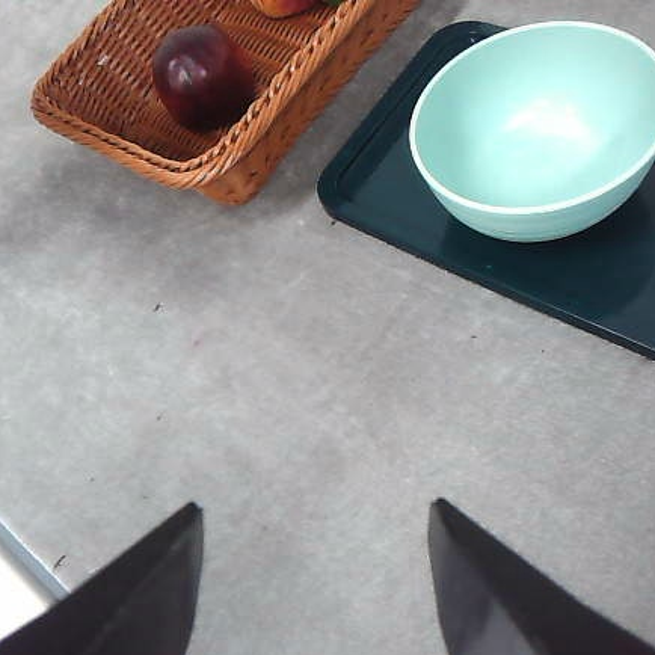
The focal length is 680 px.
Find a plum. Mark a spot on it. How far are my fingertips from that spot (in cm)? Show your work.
Where the fingertips would meet: at (317, 523), depth ≈ 12.3 cm
Plum: at (204, 76), depth ≈ 44.1 cm
Ahead = object depth - fingertip depth = 44.1 - 12.3 = 31.8 cm
Right of the fingertips ≈ -7.1 cm
Down from the fingertips ≈ -21.3 cm
Total distance = √(ahead² + right² + down²) = √(31.8² + (-7.1)² + (-21.3)²) = 38.9 cm
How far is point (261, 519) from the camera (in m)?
0.34
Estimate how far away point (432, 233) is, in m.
0.38
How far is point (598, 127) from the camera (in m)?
0.36
